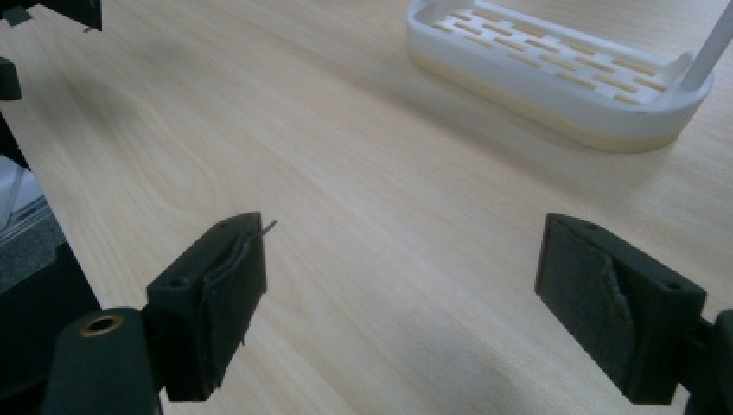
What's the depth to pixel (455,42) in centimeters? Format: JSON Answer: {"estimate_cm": 20.8}
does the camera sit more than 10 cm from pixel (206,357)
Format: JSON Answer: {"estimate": false}
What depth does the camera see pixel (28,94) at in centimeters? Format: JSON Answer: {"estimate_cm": 29.0}
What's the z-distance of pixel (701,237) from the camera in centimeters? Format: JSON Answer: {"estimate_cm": 14.6}
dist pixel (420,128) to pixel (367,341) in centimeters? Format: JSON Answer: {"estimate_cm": 11.7}
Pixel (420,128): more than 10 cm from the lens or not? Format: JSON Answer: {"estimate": true}
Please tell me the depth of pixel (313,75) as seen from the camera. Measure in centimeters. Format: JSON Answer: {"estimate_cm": 25.1}
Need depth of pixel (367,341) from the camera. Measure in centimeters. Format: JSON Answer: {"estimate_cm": 14.0}
